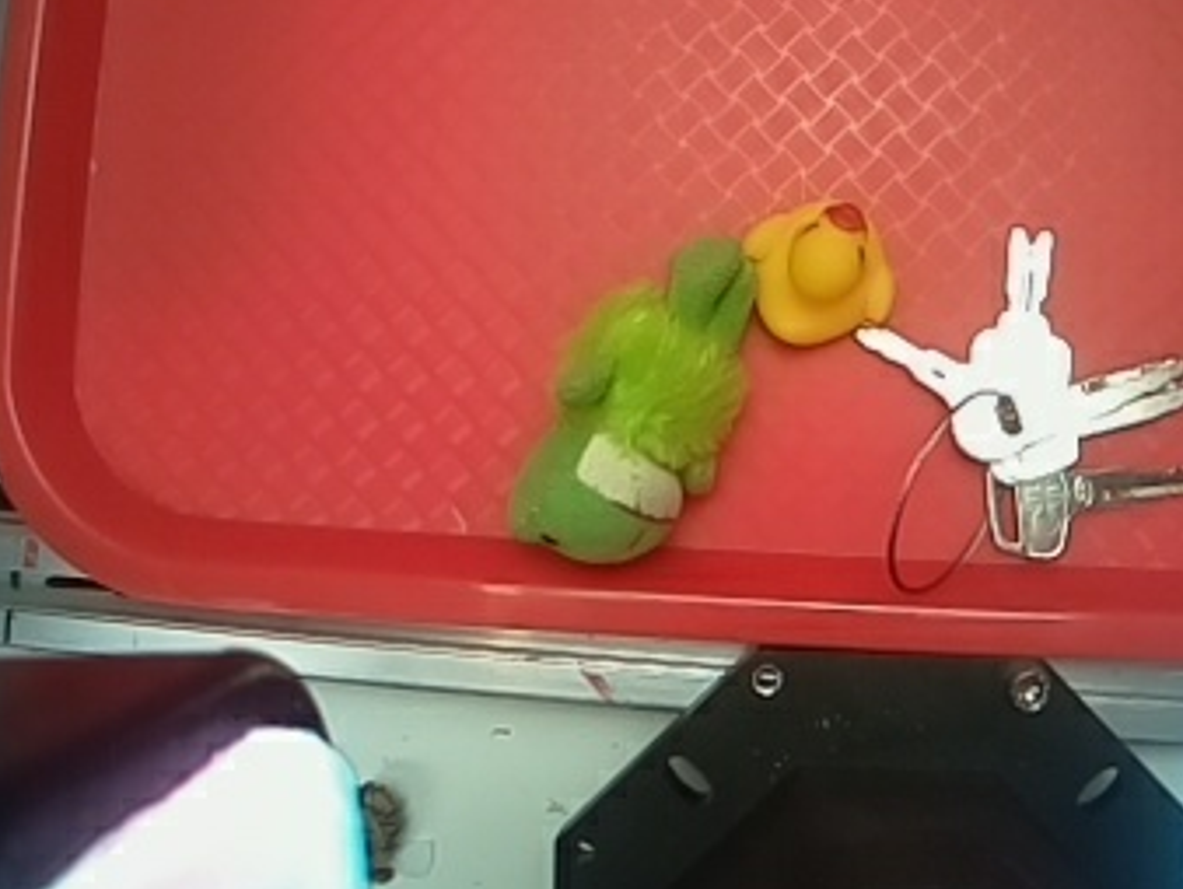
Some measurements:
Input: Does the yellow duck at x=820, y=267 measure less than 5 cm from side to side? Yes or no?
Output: Yes.
